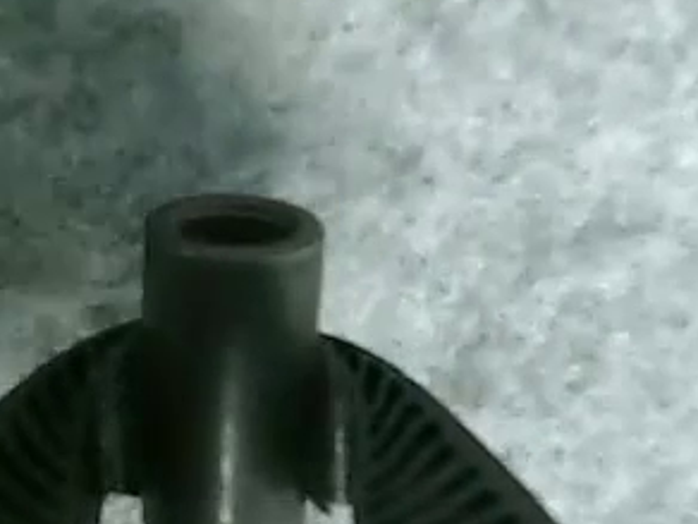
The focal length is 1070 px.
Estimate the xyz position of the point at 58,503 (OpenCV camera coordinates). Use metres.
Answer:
(-0.025, 0.021, 0.095)

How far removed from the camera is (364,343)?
14.4 centimetres

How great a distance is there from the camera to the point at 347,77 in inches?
5.55

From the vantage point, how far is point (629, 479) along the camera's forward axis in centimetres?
15.6

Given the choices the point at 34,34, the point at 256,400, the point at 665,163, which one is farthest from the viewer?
the point at 665,163

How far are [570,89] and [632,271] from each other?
0.088 feet

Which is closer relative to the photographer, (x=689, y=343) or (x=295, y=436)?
(x=295, y=436)

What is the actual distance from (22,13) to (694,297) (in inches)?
3.90

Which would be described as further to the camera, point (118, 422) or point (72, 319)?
point (72, 319)

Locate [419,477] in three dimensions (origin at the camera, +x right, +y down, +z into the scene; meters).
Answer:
(0.006, 0.019, 0.101)

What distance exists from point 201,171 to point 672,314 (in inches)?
2.72

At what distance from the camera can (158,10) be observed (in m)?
0.134

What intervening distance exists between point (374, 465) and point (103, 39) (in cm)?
6.5

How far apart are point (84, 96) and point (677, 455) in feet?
0.312

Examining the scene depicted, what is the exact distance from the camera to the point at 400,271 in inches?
5.71

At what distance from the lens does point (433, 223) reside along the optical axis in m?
0.146

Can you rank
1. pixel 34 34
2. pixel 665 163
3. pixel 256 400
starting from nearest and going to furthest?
pixel 256 400, pixel 34 34, pixel 665 163

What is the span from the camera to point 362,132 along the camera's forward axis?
0.142 metres

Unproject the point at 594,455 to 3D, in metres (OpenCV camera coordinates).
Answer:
(0.034, 0.026, 0.154)

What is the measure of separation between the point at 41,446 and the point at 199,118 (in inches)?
2.04

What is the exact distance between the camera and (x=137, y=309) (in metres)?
0.136

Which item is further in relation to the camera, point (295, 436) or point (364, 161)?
point (364, 161)

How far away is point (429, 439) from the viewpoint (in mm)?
105
